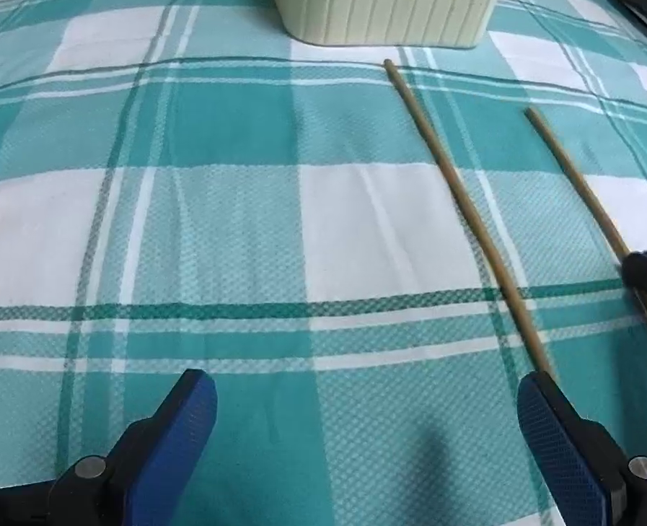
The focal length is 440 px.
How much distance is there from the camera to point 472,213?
0.205m

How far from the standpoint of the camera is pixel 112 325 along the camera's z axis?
0.159m

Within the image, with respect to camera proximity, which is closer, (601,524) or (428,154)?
(601,524)

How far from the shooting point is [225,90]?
239mm

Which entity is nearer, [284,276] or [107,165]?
[284,276]

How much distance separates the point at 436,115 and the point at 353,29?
85 millimetres

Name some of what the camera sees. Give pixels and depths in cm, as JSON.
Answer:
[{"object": "teal plaid tablecloth", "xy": [151, 227], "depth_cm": 18.4}]

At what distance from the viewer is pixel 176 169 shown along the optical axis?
20.3 cm

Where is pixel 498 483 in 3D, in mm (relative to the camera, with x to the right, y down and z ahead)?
(62, 81, 139)

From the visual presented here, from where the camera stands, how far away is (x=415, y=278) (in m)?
0.184

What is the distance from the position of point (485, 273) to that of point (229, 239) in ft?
0.371

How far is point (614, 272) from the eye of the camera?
201 millimetres

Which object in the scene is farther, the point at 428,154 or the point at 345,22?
the point at 345,22

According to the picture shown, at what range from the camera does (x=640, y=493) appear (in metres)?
0.059

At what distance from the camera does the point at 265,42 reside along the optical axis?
0.271 meters

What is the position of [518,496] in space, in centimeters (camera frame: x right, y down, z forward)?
(7.0, 8.7, 13.7)

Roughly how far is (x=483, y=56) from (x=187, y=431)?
0.323m

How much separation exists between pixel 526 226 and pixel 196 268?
159 mm
